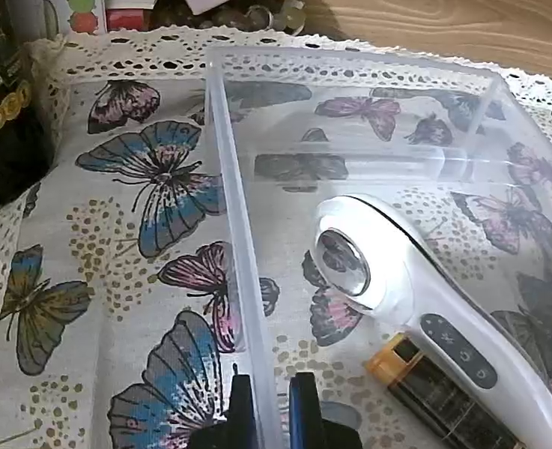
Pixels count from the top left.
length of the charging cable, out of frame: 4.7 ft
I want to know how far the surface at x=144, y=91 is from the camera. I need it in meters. 0.280
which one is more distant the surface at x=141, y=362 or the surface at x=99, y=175 surface at x=99, y=175
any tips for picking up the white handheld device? Grip the handle, avoid the shiny round head.
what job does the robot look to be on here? It looks like it's putting items into a container or taking them out.
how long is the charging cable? The charging cable is 4.7 ft long.
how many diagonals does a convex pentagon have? Five diagonals.
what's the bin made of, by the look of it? It looks like clear plastic.
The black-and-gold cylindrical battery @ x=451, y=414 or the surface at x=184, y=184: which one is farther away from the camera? surface at x=184, y=184
